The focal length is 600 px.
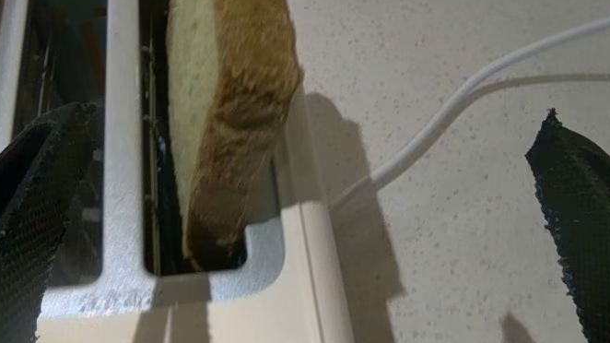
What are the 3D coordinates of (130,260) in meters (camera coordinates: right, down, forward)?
(-0.052, 0.026, 0.172)

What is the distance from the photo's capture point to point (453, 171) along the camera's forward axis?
39.4 cm

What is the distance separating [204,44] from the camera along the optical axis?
0.476 feet

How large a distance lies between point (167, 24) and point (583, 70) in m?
0.345

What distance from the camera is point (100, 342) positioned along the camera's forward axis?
0.154 m

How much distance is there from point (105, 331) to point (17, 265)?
0.235 ft

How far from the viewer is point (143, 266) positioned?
0.172 m

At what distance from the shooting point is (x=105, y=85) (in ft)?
0.676

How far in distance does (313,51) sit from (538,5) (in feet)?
0.618

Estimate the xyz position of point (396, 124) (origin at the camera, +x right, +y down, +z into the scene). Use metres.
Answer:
(0.061, -0.031, 0.407)

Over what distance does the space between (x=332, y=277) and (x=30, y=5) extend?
0.155m

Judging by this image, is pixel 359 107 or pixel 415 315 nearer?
pixel 415 315

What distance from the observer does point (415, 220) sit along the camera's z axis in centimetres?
37.3

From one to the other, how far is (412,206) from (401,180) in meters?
0.019

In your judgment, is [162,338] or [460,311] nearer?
[162,338]

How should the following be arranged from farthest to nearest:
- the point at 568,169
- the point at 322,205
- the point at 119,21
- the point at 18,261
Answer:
the point at 119,21, the point at 322,205, the point at 568,169, the point at 18,261

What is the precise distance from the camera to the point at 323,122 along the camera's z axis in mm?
401

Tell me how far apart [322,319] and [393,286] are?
0.192 metres

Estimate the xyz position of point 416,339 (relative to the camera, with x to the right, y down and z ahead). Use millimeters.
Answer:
(61, 93, 335)

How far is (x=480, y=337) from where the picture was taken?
340mm

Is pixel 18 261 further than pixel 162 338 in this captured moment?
No

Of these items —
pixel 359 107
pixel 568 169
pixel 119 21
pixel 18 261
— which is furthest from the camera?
pixel 359 107

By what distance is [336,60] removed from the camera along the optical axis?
0.431 meters
